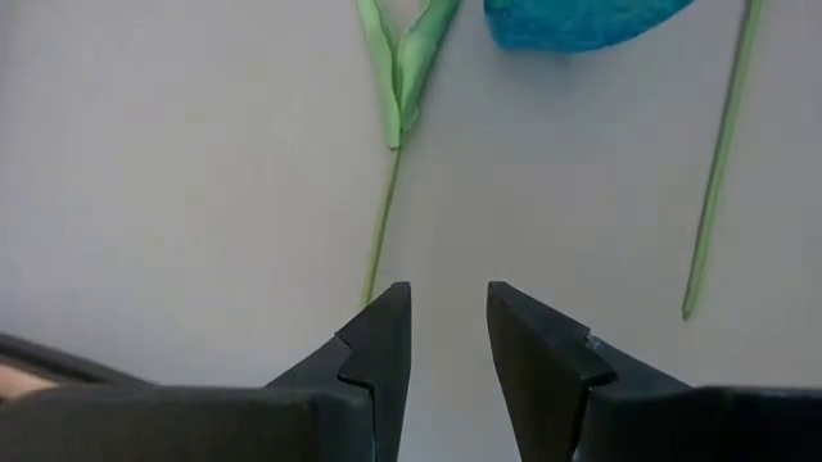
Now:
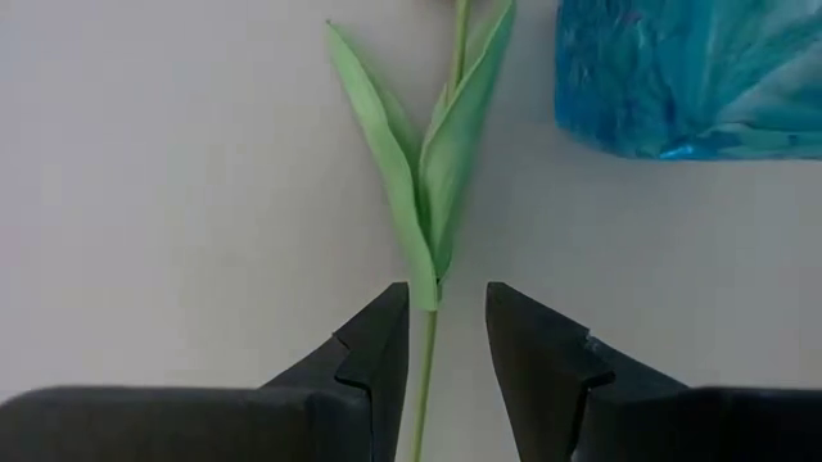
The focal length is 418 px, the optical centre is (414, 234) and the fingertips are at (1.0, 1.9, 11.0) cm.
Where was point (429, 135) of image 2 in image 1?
[407, 29]
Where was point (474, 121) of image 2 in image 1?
[440, 27]
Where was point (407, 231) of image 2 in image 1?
[384, 92]
